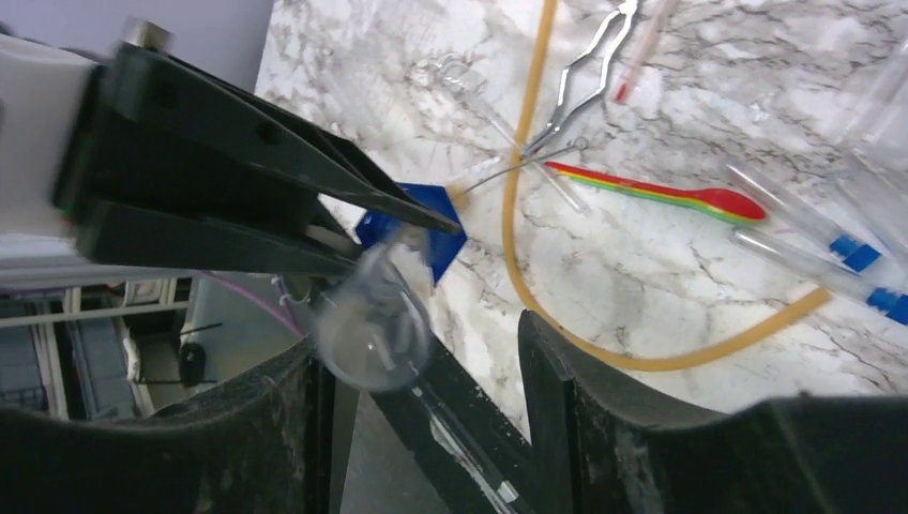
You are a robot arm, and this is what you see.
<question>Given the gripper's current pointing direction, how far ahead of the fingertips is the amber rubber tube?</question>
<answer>5.3 centimeters.</answer>
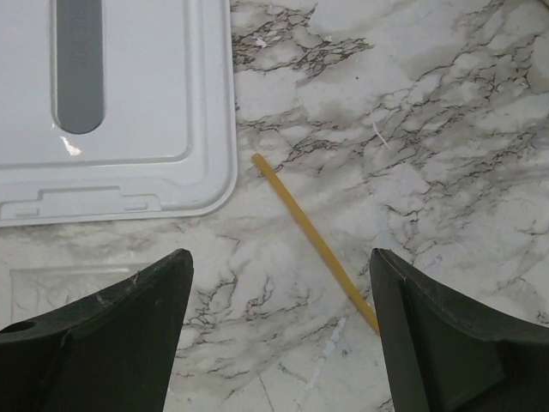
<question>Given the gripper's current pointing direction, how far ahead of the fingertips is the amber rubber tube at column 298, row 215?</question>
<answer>9.8 centimeters.</answer>
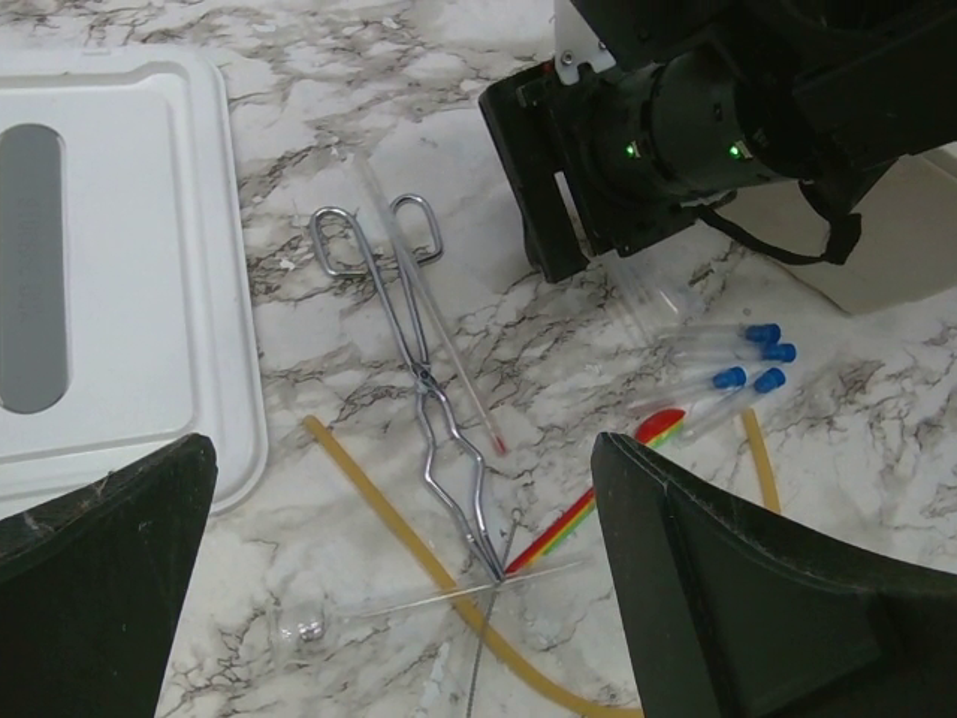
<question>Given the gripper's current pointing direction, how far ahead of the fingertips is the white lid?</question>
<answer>17.5 centimeters.</answer>
